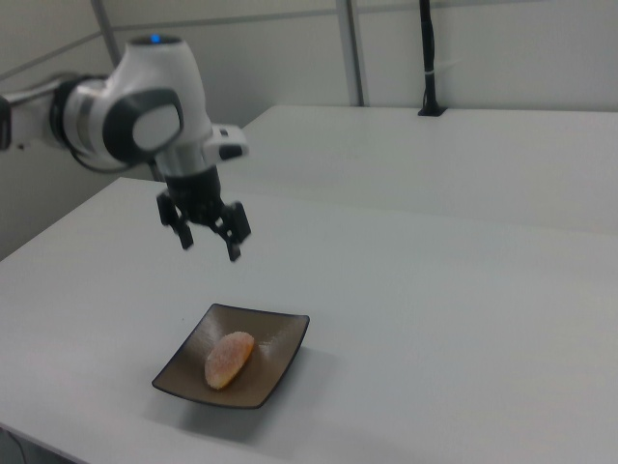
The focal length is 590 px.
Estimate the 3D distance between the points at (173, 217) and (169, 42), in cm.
30.7
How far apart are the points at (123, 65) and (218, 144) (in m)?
0.161
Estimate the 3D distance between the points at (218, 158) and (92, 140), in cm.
17.9
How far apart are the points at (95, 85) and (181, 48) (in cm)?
11.2
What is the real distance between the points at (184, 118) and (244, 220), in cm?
18.5
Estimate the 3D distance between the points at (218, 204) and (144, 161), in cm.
16.5
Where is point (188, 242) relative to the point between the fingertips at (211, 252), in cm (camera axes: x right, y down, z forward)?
-3.9, -1.7, 1.2
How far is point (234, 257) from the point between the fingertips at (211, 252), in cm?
5.1
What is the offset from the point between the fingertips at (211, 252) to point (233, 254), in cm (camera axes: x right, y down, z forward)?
3.9, 0.2, -3.6
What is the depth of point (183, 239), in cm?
93.4
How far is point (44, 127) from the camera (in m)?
0.715
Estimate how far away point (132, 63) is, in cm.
69.6
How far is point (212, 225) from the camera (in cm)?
86.6
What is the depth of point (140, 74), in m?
0.691
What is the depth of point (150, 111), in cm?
68.1
